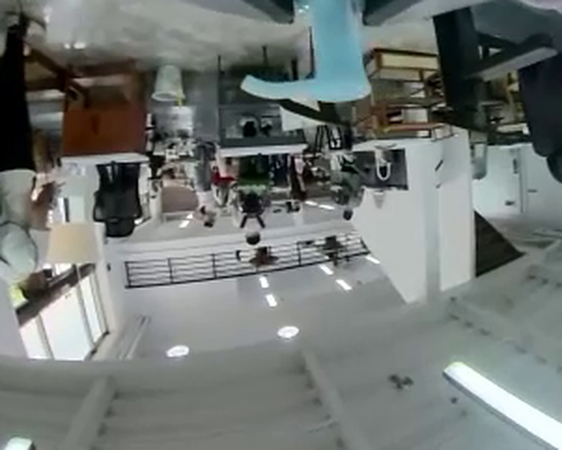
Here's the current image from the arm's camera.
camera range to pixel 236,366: 2.74 metres.
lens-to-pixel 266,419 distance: 2.23 metres.
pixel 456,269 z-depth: 3.52 metres.
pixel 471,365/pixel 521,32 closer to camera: Pixel 521,32.
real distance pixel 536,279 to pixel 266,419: 4.11 metres.
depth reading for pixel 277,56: 2.00 metres.
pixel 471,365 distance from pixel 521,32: 2.91 metres.
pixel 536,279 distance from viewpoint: 3.30 metres.
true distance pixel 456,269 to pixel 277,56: 3.55 metres.
